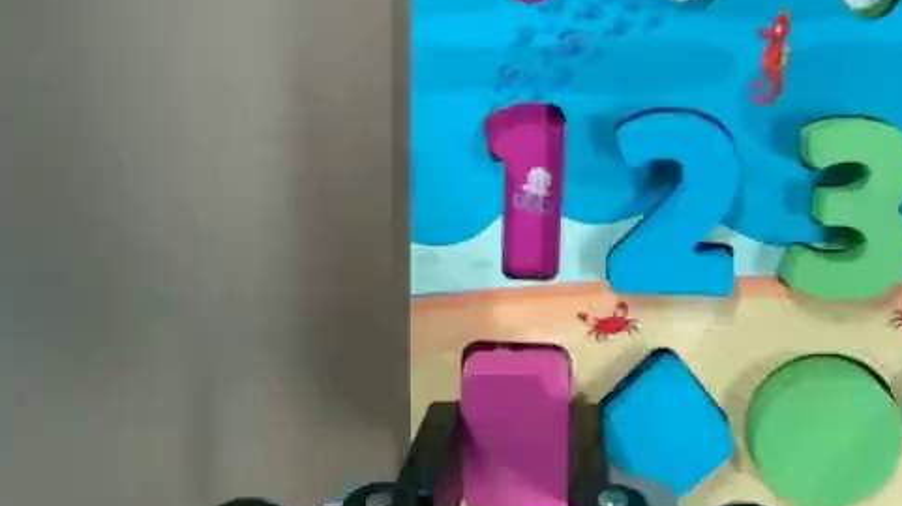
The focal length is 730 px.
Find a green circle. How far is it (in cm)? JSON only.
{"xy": [826, 430], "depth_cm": 17.1}
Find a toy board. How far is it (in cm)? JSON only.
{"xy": [784, 60], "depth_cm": 16.2}
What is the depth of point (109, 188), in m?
0.17
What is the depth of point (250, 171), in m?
0.17
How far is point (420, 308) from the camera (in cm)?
17.1
